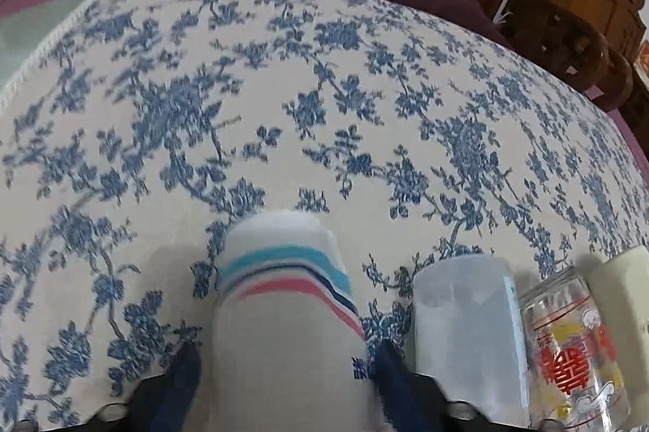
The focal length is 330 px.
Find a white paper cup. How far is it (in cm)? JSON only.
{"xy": [289, 331], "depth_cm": 10.2}
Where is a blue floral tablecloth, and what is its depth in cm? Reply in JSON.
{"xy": [234, 109], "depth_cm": 21.2}
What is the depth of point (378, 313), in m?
0.17
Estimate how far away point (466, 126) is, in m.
0.25
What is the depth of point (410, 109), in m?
0.24
